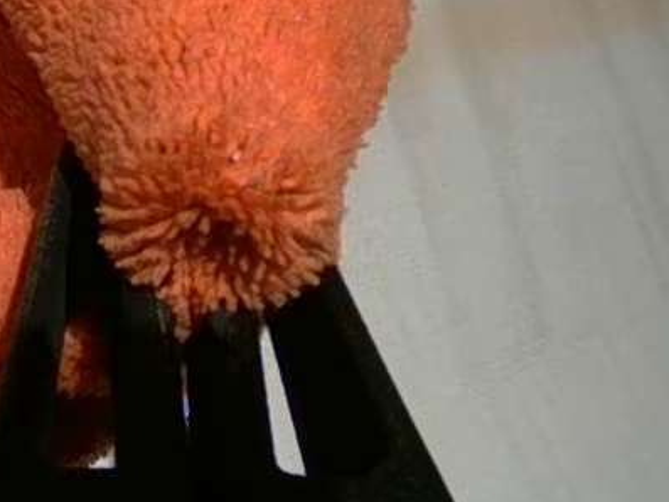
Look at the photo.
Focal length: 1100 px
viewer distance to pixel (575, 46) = 253 mm.
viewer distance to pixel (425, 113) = 230 mm.
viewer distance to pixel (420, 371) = 216 mm.
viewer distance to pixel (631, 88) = 257 mm.
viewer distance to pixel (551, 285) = 235 mm.
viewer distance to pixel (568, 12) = 254 mm.
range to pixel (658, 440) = 237 mm.
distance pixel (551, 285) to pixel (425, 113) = 42 mm.
